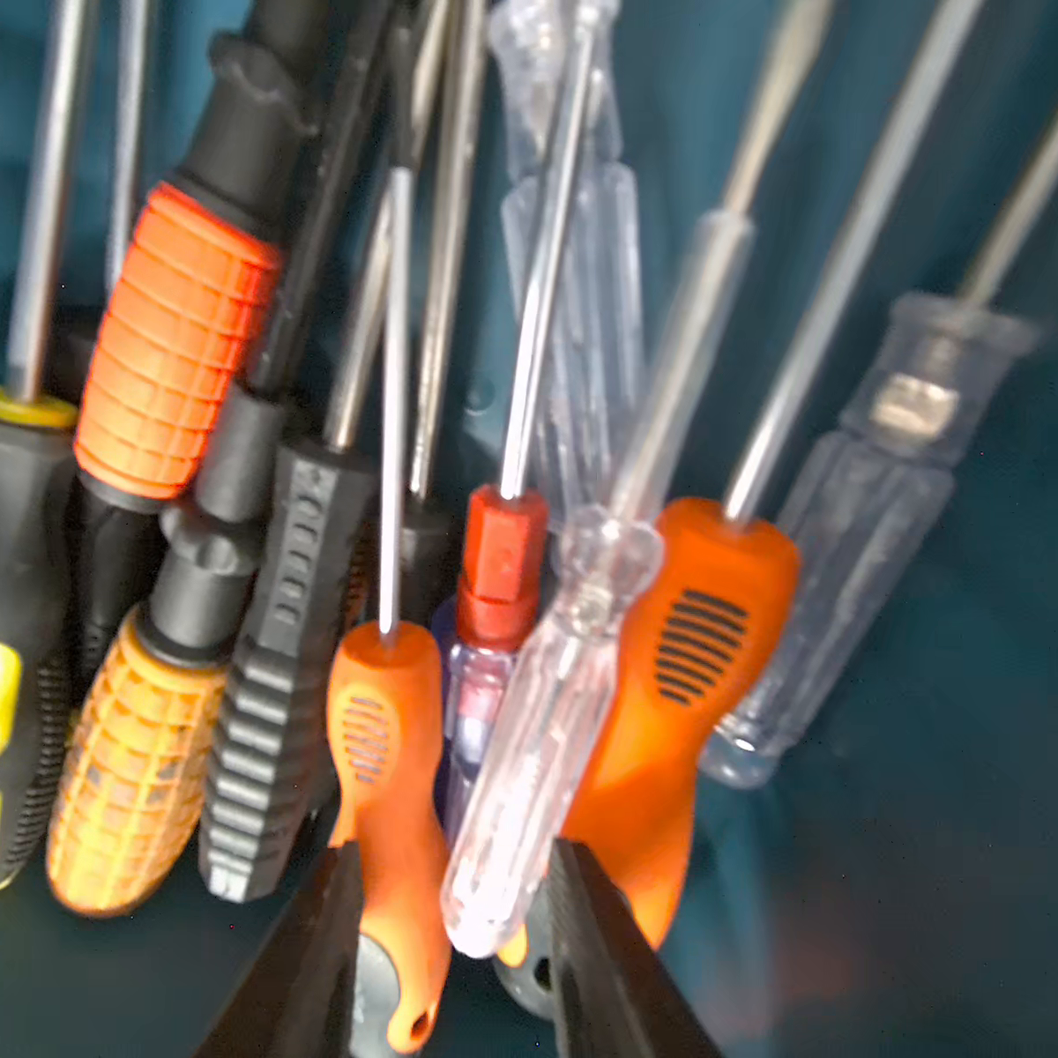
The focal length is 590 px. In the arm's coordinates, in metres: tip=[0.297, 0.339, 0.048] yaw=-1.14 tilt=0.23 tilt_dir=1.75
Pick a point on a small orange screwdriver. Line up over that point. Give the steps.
Small orange screwdriver: at (383, 733)
Spot straight below the gripper: (464, 874)
Offset right in the picture ≈ -0.013 m
Offset up in the picture ≈ 0.025 m
Picture right, in the arm's axes = (cos(yaw), sin(yaw)) = (cos(-1.14), sin(-1.14)) = (0.418, -0.909)
Picture up, in the arm's axes = (-sin(yaw), cos(yaw)) = (0.909, 0.418)
Move = offset right × picture right + offset up × picture up = -0.013 × (0.418, -0.909) + 0.025 × (0.909, 0.418) = (0.017, 0.022) m
Goal = tip + move = (0.297, 0.339) + (0.017, 0.022) = (0.314, 0.361) m
Length of the move = √(0.017² + 0.022²) = 0.028 m
Lined up to begin with (within 0.02 m)? 0.028 ≥ 0.02, so no
